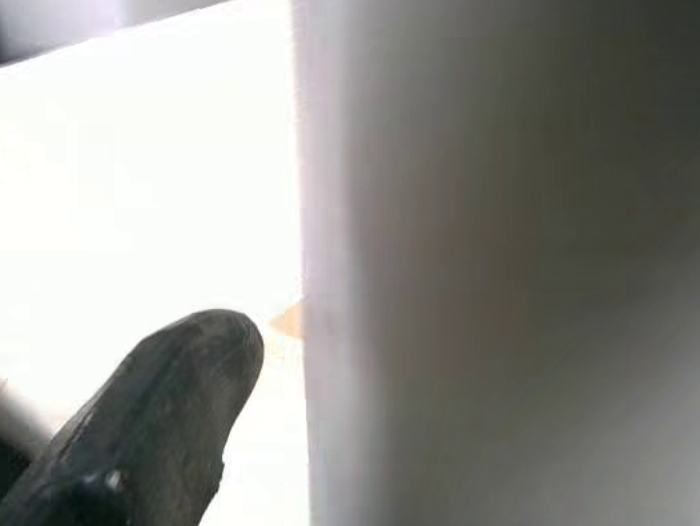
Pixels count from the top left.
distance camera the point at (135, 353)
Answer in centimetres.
7.1
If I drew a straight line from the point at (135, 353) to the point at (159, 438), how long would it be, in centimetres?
1.3
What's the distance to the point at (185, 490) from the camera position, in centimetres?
6.7
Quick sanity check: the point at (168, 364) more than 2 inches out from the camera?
yes
